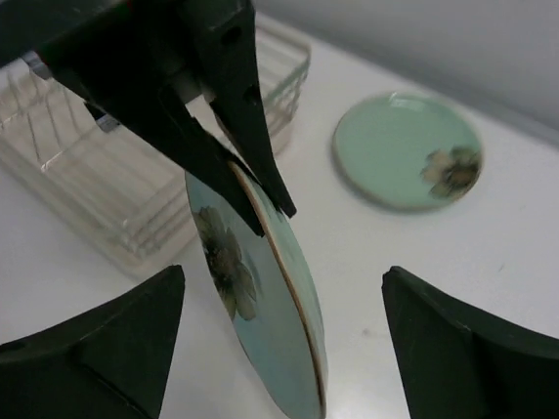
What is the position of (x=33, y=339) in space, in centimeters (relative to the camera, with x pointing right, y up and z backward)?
(-5.3, -2.8, -8.2)

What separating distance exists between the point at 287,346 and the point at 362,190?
0.309 meters

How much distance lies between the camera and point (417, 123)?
547mm

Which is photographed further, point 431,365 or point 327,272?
point 327,272

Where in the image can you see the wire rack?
(107,161)

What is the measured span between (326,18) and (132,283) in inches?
22.27

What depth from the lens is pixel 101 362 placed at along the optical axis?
0.083 meters

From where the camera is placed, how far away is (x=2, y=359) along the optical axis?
0.064 meters

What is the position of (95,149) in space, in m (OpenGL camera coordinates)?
(-0.254, 0.082, -0.538)

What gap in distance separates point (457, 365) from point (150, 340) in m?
0.083

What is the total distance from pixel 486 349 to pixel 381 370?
13.70 inches

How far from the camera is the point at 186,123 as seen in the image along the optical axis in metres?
0.144

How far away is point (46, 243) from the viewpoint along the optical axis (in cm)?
48.0

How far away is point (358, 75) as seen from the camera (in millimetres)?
613

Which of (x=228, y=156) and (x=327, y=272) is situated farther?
(x=327, y=272)

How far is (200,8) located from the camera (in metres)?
0.119

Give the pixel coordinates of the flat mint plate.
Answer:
(408, 151)

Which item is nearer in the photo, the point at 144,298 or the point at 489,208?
the point at 144,298

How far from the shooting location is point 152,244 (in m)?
0.447
